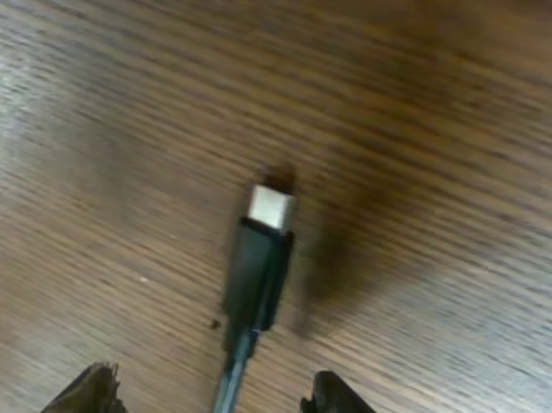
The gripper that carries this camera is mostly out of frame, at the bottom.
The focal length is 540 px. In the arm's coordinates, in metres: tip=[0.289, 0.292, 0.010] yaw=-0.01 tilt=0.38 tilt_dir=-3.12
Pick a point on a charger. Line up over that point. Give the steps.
Charger: at (255, 273)
Spot straight below the gripper: (245, 339)
Gap right in the image: about 0.002 m
Gap up in the image: about 0.017 m
Image right, in the arm's axes = (cos(yaw), sin(yaw)) = (cos(-0.01), sin(-0.01)) = (1.000, -0.010)
Image up, in the arm's axes = (-sin(yaw), cos(yaw)) = (0.010, 1.000)
Move = gap right * image right + gap up * image up = 0.002 * (1.000, -0.010) + 0.017 * (0.010, 1.000) = (0.002, 0.017) m
Target = tip + move = (0.289, 0.292) + (0.002, 0.017) = (0.291, 0.309) m
Length of the move = sqrt(0.002^2 + 0.017^2) = 0.017 m
Lined up before moving (within 0.02 m)? 0.017 < 0.02, so yes
